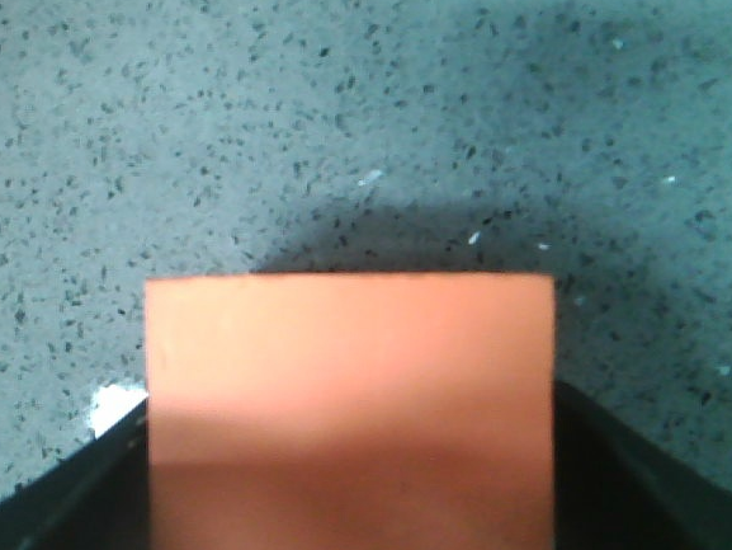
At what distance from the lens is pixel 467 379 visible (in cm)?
8.8

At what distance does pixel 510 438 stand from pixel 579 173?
8.0 cm

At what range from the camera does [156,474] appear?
0.294 feet

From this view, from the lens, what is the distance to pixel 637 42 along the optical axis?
14.5cm

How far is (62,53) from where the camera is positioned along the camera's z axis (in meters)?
0.154

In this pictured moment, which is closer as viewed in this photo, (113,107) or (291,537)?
(291,537)

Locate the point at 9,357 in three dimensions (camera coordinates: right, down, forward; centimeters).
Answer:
(-8.8, 2.0, 15.4)

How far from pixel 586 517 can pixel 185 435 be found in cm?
6.1

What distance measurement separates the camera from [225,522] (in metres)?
0.089

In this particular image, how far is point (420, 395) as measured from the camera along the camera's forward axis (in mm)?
88

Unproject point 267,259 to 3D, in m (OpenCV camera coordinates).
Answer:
(-0.024, -0.004, 0.150)

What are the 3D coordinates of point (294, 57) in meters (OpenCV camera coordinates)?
(-0.017, -0.052, 0.150)

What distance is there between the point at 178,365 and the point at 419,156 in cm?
8.2

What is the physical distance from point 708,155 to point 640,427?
0.208 ft

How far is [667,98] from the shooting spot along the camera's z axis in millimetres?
145

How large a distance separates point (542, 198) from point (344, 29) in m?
0.062

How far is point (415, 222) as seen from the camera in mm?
148

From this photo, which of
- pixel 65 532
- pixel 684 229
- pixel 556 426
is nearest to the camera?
pixel 65 532

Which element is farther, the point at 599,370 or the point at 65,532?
the point at 599,370

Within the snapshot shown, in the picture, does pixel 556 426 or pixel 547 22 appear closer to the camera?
pixel 556 426

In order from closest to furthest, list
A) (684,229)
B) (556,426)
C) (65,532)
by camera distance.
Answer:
(65,532), (556,426), (684,229)

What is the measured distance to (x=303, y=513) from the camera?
0.291 feet

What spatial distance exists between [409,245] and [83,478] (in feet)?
0.286
